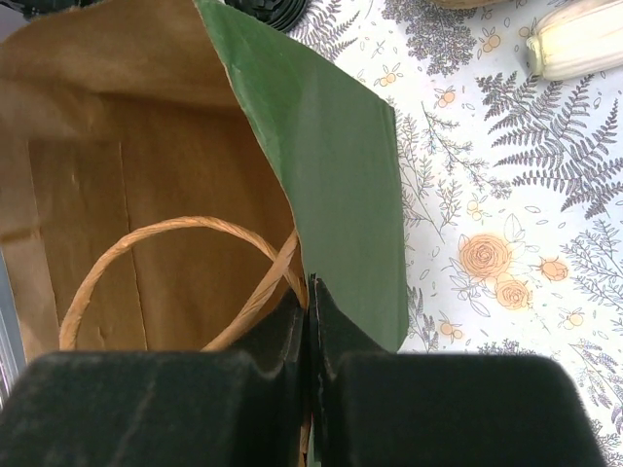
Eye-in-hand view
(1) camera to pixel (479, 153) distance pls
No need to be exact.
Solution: 35 cm
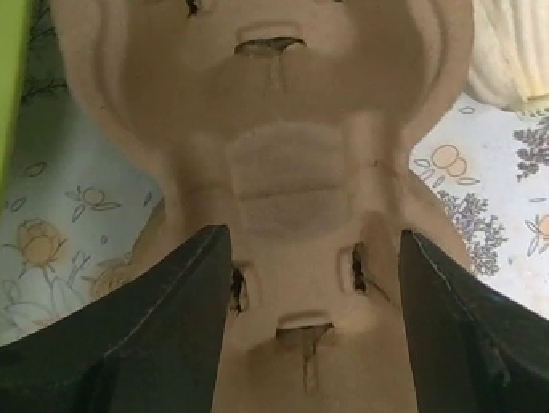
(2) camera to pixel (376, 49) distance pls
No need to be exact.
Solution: 17 cm
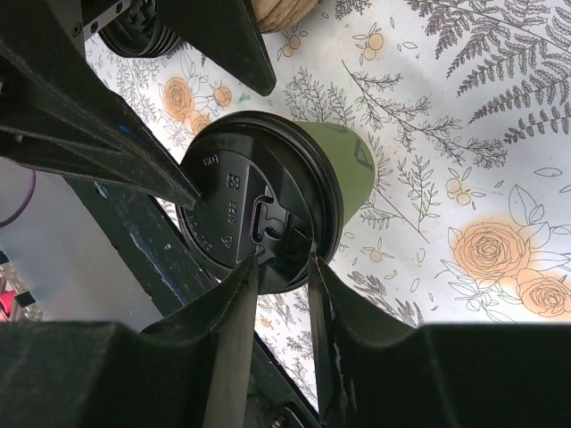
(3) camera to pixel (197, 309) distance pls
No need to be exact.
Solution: 9 cm
